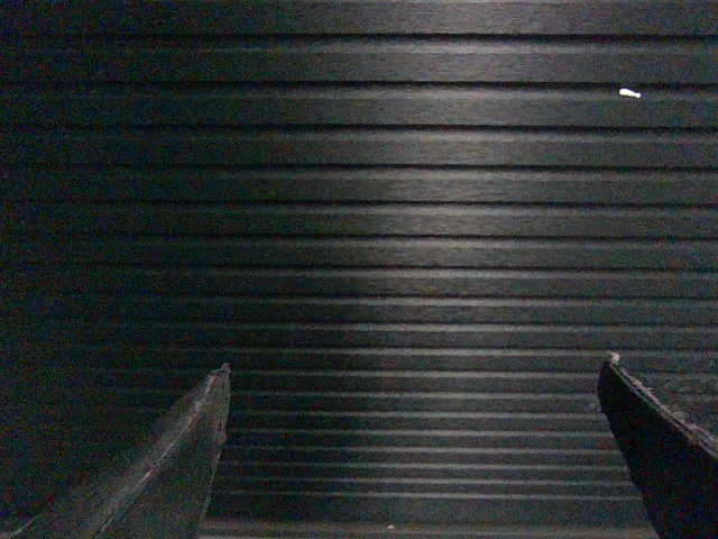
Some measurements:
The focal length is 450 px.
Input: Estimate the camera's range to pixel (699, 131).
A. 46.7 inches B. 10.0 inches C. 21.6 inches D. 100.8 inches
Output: B
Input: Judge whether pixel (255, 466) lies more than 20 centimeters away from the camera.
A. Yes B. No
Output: A
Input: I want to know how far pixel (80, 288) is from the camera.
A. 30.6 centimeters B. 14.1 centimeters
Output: A
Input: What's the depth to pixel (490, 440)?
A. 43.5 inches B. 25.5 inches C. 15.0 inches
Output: C
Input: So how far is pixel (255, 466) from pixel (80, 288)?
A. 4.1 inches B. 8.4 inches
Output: B
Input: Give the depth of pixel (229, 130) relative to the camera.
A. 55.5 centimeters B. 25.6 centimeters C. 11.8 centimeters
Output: B
